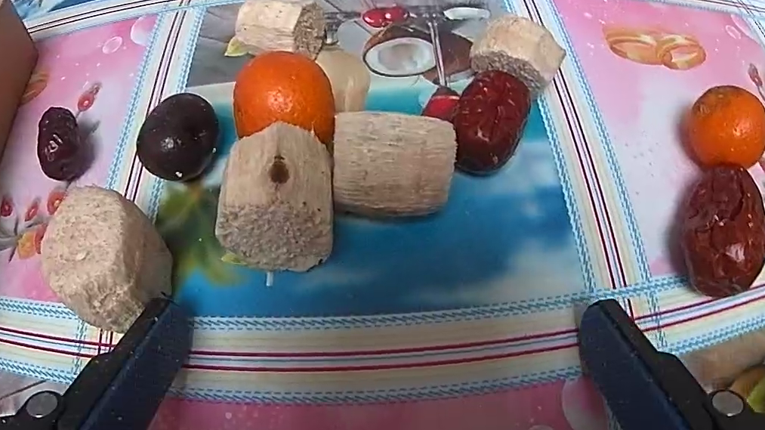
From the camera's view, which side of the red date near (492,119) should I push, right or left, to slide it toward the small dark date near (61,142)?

right

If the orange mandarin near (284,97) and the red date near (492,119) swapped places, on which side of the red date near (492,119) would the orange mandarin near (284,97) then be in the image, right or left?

right

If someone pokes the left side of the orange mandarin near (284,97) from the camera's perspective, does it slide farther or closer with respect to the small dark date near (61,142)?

farther

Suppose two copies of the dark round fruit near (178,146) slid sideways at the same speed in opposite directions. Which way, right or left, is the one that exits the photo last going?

right

